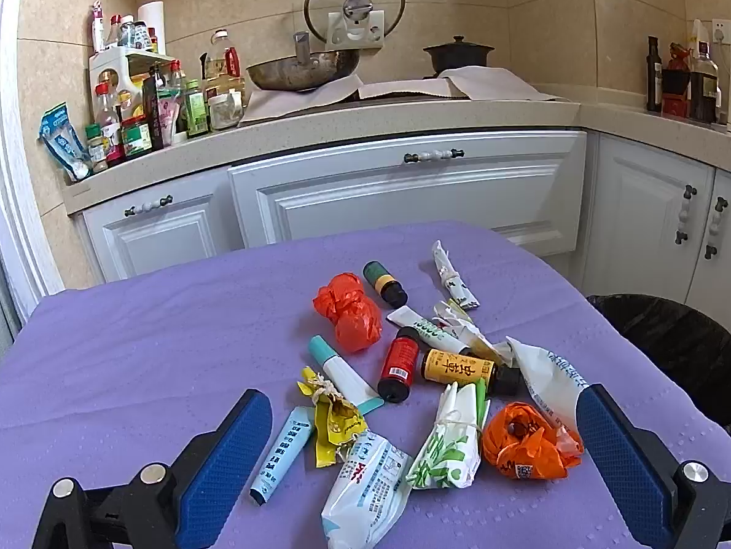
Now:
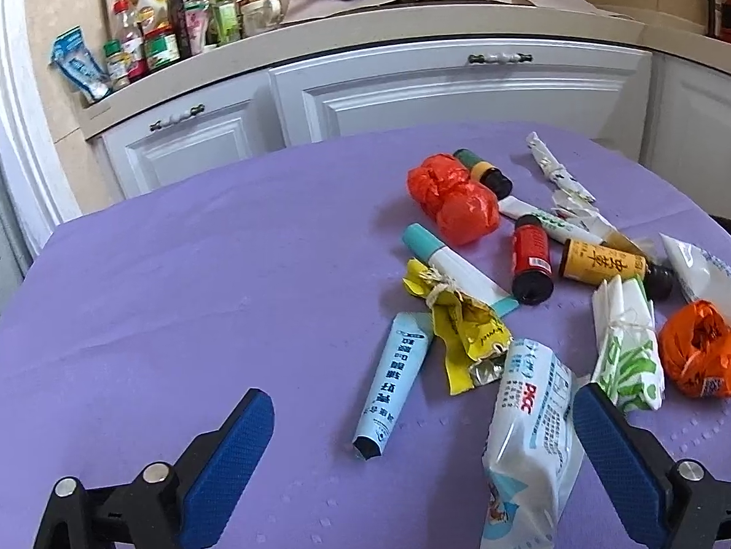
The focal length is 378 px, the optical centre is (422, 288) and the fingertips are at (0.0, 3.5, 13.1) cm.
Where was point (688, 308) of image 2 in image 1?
[502, 410]
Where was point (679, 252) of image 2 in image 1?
[526, 356]
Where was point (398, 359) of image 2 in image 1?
[286, 441]
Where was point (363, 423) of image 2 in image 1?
[255, 481]
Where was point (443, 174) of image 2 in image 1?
[340, 295]
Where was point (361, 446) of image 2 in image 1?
[254, 496]
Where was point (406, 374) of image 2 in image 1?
[289, 451]
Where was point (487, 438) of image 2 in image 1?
[328, 497]
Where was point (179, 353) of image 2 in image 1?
[143, 425]
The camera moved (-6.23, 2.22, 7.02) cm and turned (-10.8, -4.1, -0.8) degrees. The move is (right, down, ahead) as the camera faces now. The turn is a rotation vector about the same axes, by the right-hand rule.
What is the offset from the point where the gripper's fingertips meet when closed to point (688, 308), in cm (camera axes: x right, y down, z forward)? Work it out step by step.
Match in image 1: (502, 410)
Lens distortion: too large to triangulate
Depth by eye ≈ 14.3 cm
Right of the camera ≈ 12.4 cm
Down from the camera ≈ 0.9 cm
From the fingertips = (right, down, depth) - fingertips = (12.4, 0.9, 14.3) - (0.0, 3.5, 13.1) = (12.4, -2.6, 1.2) cm
Would the fingertips close on that exact spot? no
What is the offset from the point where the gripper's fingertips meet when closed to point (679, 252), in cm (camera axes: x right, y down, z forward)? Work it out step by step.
Match in image 1: (526, 356)
Lens distortion: too large to triangulate
Depth by eye ≈ 18.7 cm
Right of the camera ≈ 15.4 cm
Down from the camera ≈ -2.1 cm
From the fingertips = (right, down, depth) - fingertips = (15.4, -2.1, 18.7) - (0.0, 3.5, 13.1) = (15.4, -5.6, 5.6) cm
Would the fingertips close on that exact spot? no
